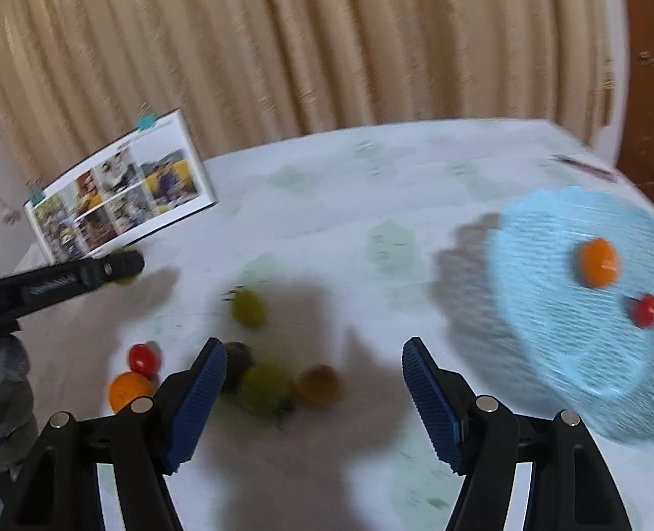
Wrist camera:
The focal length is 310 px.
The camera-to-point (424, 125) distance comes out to 42.3cm.
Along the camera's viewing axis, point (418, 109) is 77.7cm out.
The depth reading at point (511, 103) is 74.0cm.
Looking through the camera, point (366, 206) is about 31.0cm away.
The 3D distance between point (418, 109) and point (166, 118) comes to 70.0cm.
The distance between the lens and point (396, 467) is 13.5cm.
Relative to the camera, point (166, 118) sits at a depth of 32.5cm.
